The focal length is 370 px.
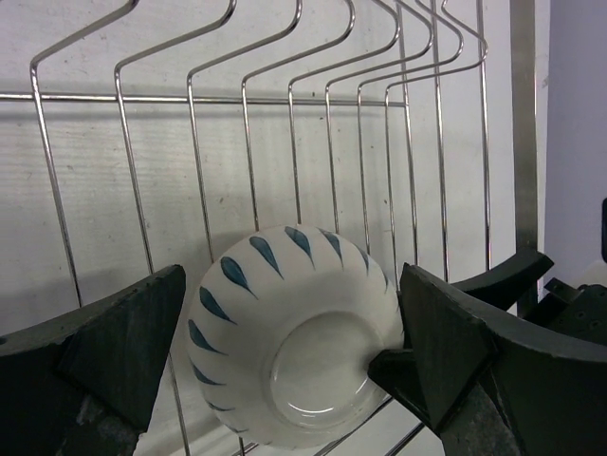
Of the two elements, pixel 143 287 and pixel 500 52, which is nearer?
pixel 143 287

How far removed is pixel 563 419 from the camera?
0.063m

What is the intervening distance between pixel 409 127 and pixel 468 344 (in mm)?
251

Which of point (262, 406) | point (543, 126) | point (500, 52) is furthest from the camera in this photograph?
point (543, 126)

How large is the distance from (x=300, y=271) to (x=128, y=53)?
13.9 centimetres

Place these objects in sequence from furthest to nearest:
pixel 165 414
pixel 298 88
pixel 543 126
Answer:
1. pixel 543 126
2. pixel 298 88
3. pixel 165 414

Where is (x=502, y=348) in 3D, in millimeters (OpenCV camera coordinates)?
(42, 26, 81)

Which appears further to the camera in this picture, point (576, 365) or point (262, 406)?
point (262, 406)

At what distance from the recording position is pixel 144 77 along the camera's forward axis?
187mm

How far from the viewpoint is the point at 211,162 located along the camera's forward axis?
21.3 cm

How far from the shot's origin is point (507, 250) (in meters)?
0.493

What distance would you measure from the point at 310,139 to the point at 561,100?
0.522 m

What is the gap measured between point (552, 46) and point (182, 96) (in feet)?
2.045

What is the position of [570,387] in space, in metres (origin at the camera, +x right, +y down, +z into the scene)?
(0.044, 0.026, 0.062)

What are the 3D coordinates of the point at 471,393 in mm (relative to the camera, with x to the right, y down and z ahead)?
(42, 42, 94)

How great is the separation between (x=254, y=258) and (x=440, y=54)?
1.049 ft

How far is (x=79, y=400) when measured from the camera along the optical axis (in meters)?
0.087

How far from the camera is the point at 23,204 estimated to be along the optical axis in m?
0.158

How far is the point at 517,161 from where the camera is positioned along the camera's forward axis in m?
0.240

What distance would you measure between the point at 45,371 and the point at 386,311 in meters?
0.129

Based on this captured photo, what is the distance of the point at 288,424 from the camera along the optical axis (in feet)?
0.503

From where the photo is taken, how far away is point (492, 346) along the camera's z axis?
0.277 ft

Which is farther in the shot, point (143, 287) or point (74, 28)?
point (74, 28)
